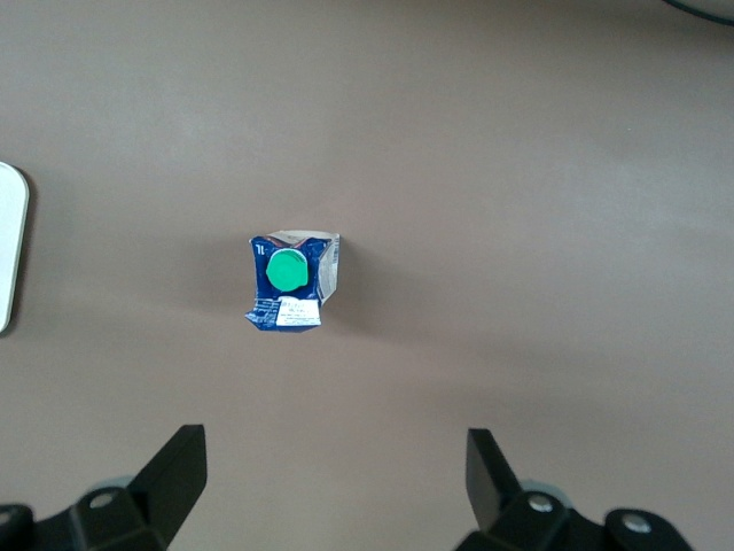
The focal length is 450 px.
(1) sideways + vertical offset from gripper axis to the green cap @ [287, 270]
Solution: It's 5.3cm left and 4.3cm up.
